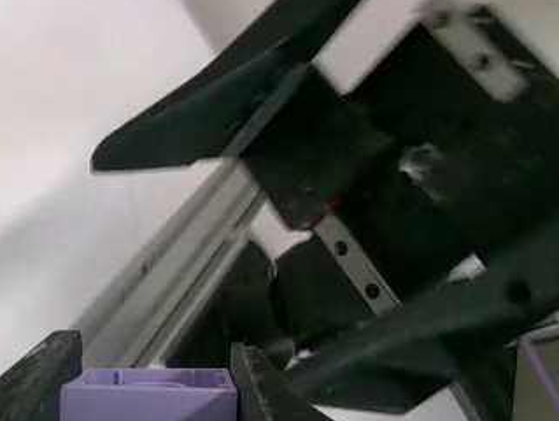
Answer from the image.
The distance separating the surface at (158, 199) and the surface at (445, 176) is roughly 0.408 metres.
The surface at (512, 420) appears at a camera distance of 3.516 metres.
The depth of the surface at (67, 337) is 0.136 metres.
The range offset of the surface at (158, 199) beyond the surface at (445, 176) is 0.374 metres.
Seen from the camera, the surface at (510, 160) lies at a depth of 0.225 metres.
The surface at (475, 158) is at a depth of 0.231 metres.
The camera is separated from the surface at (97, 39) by 0.619 metres.
